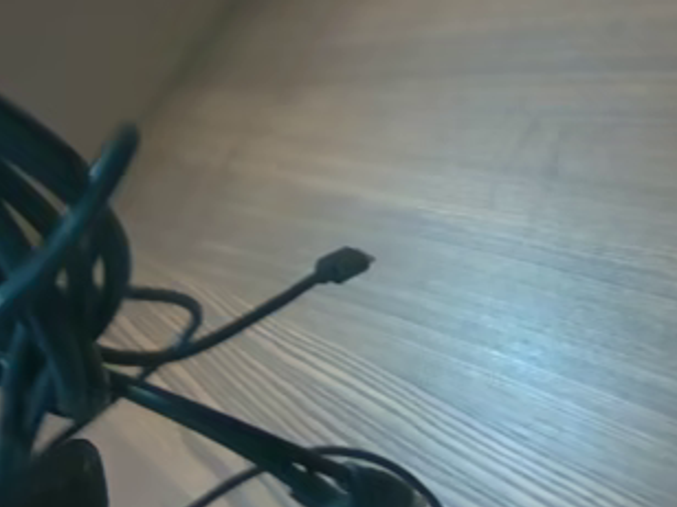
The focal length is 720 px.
The depth of the surface at (370, 55) exceeds that of the surface at (530, 347) by 28.9 centimetres.
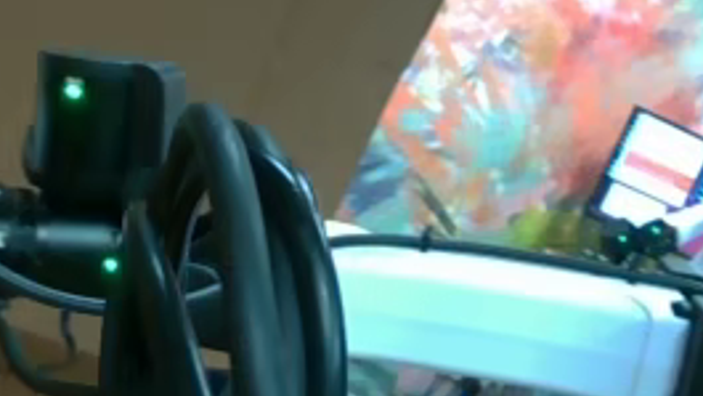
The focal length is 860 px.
The depth of the surface at (521, 99) exceeds that of the surface at (460, 301) by 227.7 centimetres.
